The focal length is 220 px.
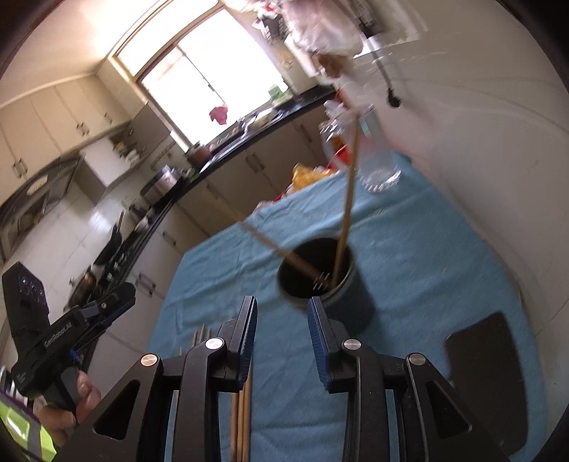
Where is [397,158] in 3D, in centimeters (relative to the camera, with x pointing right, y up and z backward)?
(26.4, 19.8, -41.4)

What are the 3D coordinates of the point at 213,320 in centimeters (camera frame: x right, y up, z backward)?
(-12.7, -14.1, -38.5)

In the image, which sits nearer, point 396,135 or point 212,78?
point 396,135

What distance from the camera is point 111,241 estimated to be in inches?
43.33

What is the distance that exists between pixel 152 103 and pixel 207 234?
4.845 ft

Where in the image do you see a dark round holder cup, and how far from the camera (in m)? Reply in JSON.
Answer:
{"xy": [322, 280], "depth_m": 0.229}

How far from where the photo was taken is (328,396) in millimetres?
193

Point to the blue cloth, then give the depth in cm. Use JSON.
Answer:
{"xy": [420, 248], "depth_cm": 25.0}

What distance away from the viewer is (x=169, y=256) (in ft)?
4.440

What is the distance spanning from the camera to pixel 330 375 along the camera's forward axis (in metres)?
0.067

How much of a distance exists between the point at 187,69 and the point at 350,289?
2222mm

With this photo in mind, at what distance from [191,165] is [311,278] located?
188.2 cm

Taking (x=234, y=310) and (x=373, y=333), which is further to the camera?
(x=234, y=310)

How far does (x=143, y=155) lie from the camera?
70.19 inches

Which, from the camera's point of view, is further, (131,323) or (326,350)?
(131,323)

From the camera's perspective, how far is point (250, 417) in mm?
213

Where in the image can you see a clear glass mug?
(376,156)

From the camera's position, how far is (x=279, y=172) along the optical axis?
56.33 inches

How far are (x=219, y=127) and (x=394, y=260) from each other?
2.021 metres

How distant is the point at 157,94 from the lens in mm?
1492
